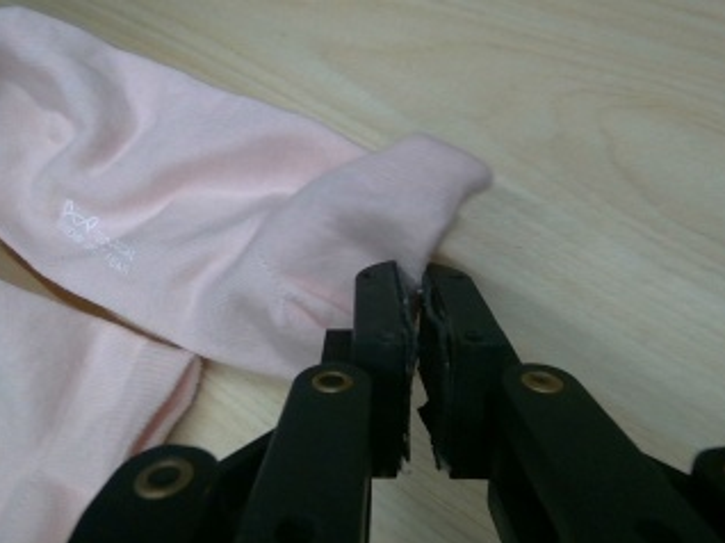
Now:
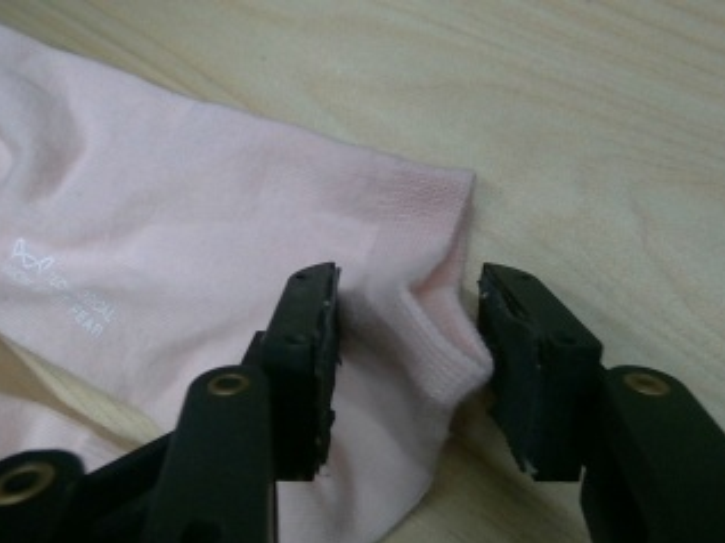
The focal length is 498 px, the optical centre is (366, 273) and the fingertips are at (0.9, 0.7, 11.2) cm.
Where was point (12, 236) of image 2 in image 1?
[63, 197]
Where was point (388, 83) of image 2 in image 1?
[390, 46]
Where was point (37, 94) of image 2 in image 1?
[102, 83]
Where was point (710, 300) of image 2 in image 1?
[664, 196]
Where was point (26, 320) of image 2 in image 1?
[75, 271]
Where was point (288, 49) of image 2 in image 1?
[304, 25]
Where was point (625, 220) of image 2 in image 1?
[594, 138]
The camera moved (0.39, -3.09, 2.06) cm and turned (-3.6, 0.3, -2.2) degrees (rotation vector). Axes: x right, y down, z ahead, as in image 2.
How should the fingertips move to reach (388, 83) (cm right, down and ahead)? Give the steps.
Same point in image 1: (390, 46)
Lens distortion: small
Corrected for the turn = (390, 46) rotated by (3.6, -0.3, 2.2) degrees = (398, 8)
Parallax in y = 8 − 83 = -75 px
Pixels from centre = 8 − 273 = -265 px
Depth = (focal length × move down − pixels from centre × move ahead) ÷ parallax = (498 × (-3.09) − (-265) × 2.06) ÷ (-75) = (-1538.82 − (-545.9)) ÷ (-75) = -992.92 ÷ (-75) = 13.2 cm
Right of the camera = (x − centre x) × depth ÷ focal length = (388 − 366) × 13.2 ÷ 498 = 0.6 cm
Down from the camera = (y − centre y) × depth ÷ focal length = (83 − 273) × 13.2 ÷ 498 = -5.0 cm
Offset = (right, down, depth) − fingertips = (0.6, -5.0, 13.2) − (0.9, 0.7, 11.2) = (-0.3, -5.7, 2.0) cm
Between the fingers? no
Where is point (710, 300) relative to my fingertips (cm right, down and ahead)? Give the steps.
Same point in image 1: (664, 196)
Lens distortion: small
Corrected for the turn = (664, 196) rotated by (3.6, -0.3, 2.2) degrees = (667, 176)
Parallax in y = 176 − 300 = -124 px
Pixels from centre = 176 − 273 = -97 px
Depth = (focal length × move down − pixels from centre × move ahead) ÷ parallax = (498 × (-3.09) − (-97) × 2.06) ÷ (-124) = (-1538.82 − (-199.82)) ÷ (-124) = -1339 ÷ (-124) = 10.8 cm
Right of the camera = (x − centre x) × depth ÷ focal length = (710 − 366) × 10.8 ÷ 498 = 7.5 cm
Down from the camera = (y − centre y) × depth ÷ focal length = (300 − 273) × 10.8 ÷ 498 = 0.6 cm
Offset = (right, down, depth) − fingertips = (7.5, 0.6, 10.8) − (0.9, 0.7, 11.2) = (6.6, -0.1, -0.4) cm
Between the fingers? no
